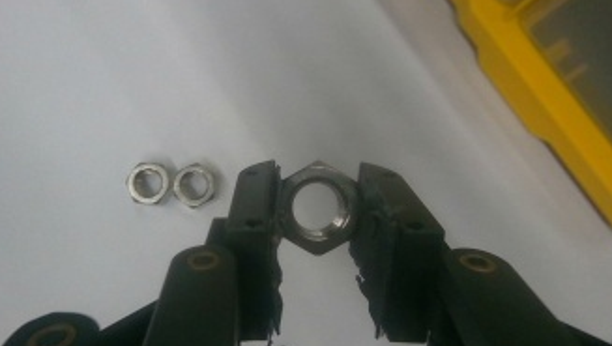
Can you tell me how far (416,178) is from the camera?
0.226 metres

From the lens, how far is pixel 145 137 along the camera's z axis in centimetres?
21.4

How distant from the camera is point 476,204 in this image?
0.228 m

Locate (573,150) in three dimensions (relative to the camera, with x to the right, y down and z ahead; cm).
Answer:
(13.4, -1.1, 21.4)

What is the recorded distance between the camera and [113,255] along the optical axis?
0.204m

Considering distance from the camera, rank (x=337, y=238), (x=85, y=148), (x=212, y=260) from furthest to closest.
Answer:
(x=85, y=148) → (x=337, y=238) → (x=212, y=260)

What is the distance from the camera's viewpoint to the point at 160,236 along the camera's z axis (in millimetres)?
208

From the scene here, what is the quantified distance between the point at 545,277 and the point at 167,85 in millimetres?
229

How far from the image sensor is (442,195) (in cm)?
22.6

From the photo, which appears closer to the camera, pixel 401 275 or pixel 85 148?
pixel 401 275

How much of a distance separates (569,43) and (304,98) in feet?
0.420

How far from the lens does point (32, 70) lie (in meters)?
0.212

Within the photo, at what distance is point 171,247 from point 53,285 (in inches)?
2.48

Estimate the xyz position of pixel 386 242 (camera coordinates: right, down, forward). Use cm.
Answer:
(1.5, 1.3, 7.9)

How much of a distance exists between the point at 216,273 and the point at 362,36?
0.643ft

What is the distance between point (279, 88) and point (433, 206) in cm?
10.5

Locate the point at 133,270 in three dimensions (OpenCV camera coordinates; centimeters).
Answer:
(-8.9, 5.1, 20.4)

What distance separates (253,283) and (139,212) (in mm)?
153

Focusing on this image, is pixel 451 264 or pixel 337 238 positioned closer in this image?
pixel 451 264

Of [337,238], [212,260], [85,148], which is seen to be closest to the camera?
[212,260]

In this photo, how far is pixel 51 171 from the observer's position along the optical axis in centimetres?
20.6

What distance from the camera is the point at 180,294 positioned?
0.062 m

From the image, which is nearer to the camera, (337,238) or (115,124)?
(337,238)
